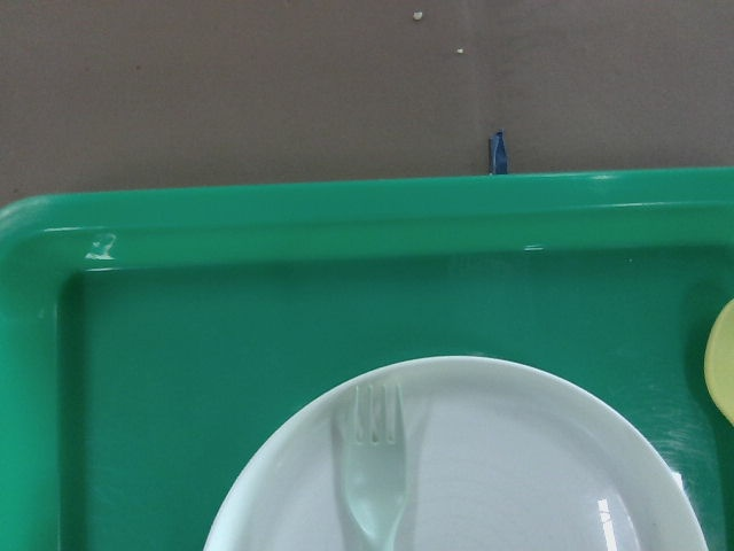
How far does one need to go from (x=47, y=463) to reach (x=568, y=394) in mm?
197

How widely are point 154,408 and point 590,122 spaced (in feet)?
0.699

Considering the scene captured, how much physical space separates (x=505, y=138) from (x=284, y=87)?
94 millimetres

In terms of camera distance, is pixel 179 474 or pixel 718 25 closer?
pixel 179 474

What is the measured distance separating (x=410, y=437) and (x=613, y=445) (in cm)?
7.6

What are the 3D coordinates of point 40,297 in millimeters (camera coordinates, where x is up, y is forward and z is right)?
(-7, 202, -124)

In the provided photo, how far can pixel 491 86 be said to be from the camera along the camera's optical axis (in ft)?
0.737

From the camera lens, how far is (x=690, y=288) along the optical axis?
0.718ft

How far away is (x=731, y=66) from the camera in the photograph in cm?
22.8

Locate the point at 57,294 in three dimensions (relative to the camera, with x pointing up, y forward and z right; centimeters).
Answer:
(-0.6, 20.9, -12.1)

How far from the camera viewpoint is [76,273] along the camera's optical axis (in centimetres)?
21.0

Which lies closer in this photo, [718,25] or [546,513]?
[546,513]

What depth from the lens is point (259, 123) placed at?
0.726 feet

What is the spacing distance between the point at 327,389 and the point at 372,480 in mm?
38

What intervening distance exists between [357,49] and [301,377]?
0.452 feet

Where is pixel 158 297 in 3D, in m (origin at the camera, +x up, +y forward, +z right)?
(-0.008, 0.213, -0.083)

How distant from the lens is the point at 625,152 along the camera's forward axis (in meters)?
0.224

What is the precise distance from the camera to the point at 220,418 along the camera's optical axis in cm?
21.1

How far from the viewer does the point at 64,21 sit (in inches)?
8.76

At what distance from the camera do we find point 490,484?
0.679ft
